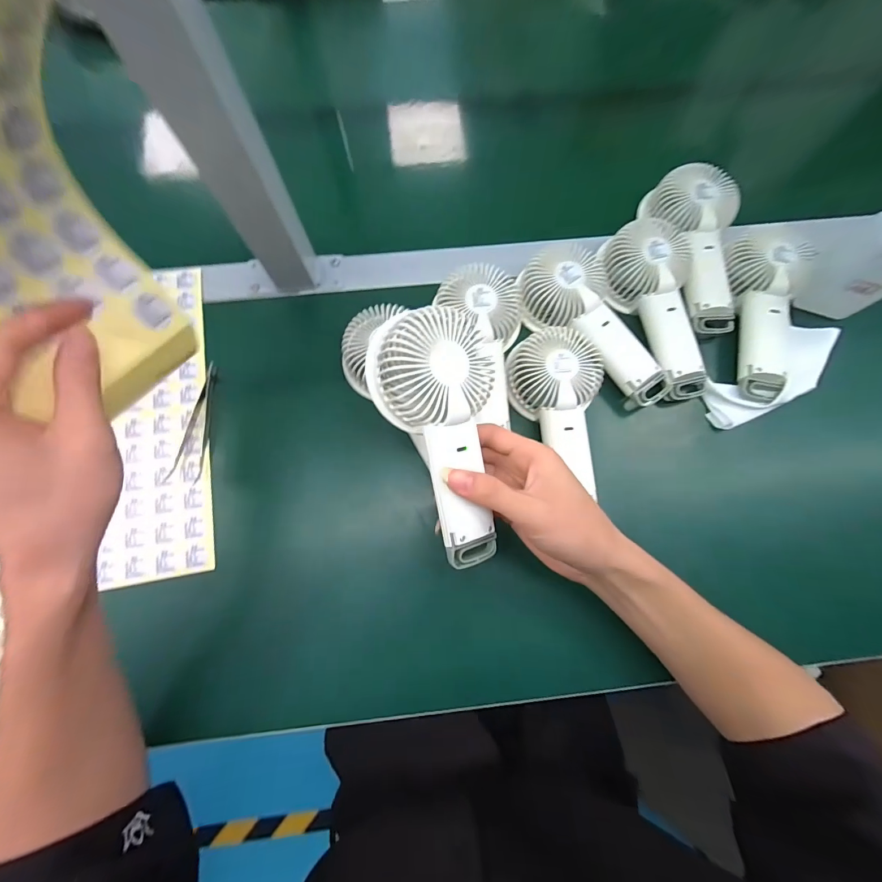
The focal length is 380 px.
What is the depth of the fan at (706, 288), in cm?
38.9
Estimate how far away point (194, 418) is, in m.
0.36
